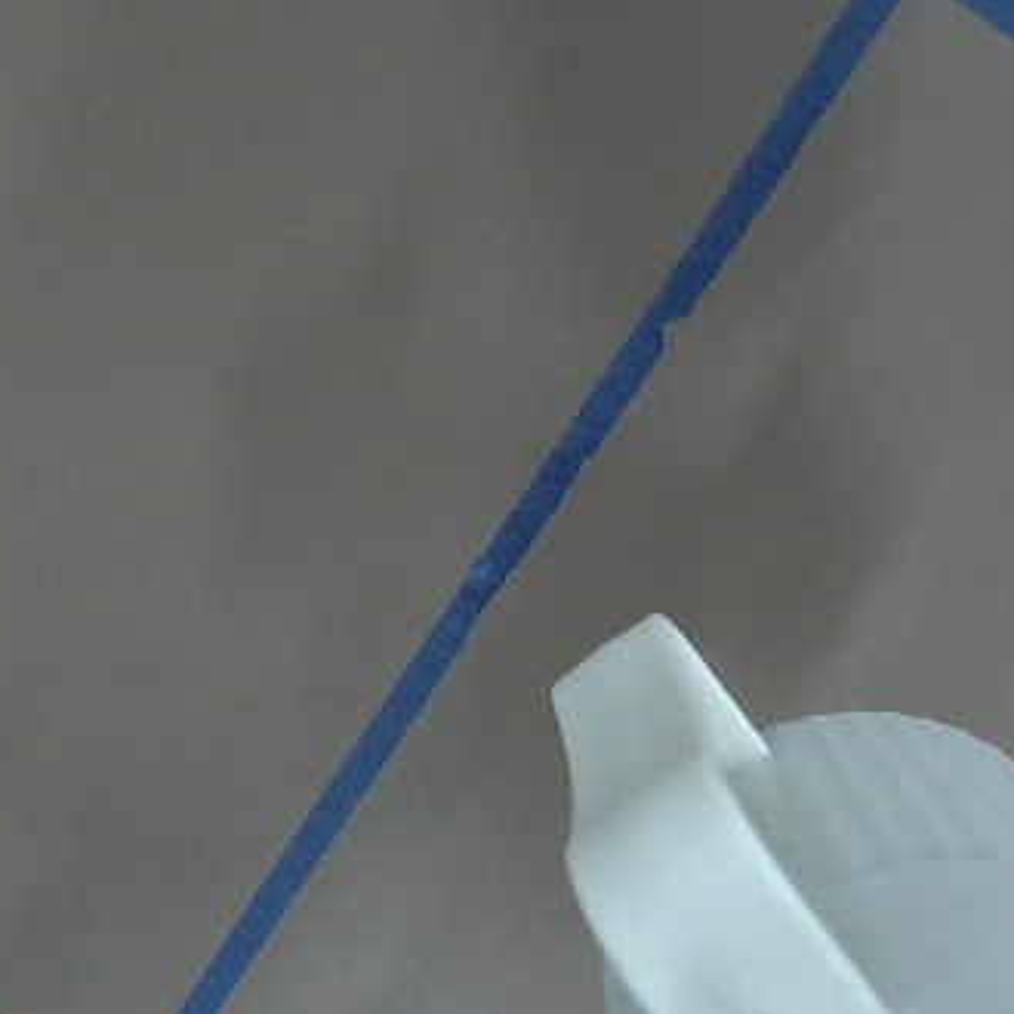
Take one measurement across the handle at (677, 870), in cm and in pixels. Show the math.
Real size ≈ 2.0 cm
Endpoints: (587, 916), (755, 832)
Size in pixels = √((755 - 587)² + (916 - 832)²) = 188 px
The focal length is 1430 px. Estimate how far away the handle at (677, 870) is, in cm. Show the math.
Depth = focal length × real size / size in pixels = 1430 × 2.0 / 188 = 15.2 cm
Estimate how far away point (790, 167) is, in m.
0.341
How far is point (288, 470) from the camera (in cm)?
37.1
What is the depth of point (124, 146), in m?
0.343
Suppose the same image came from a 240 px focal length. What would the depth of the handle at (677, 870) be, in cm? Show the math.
Depth = focal length × real size / size in pixels = 240 × 2.0 / 188 = 2.6 cm
